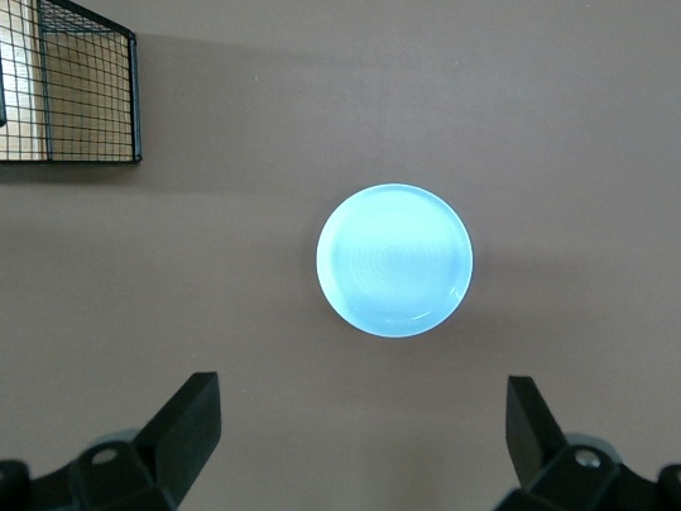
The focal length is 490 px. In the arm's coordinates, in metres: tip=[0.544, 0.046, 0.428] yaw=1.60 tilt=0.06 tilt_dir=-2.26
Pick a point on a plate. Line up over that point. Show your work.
Plate: pixel (393, 248)
Where the gripper would land: (405, 232)
Offset right in the picture ≈ -0.016 m
Offset up in the picture ≈ -0.020 m
Picture right, in the arm's axes = (cos(yaw), sin(yaw)) = (cos(1.60), sin(1.60)) = (-0.029, 1.000)
Picture up, in the arm's axes = (-sin(yaw), cos(yaw)) = (-1.000, -0.029)
Move = offset right × picture right + offset up × picture up = -0.016 × (-0.029, 1.000) + (-0.020) × (-1.000, -0.029) = (0.020, -0.015) m
Goal = tip + move = (0.544, 0.046) + (0.020, -0.015) = (0.564, 0.031) m
Distance to move = √(0.020² + (-0.015)²) = 0.025 m
Already lined up (within 0.02 m)? 0.025 ≥ 0.02, so no
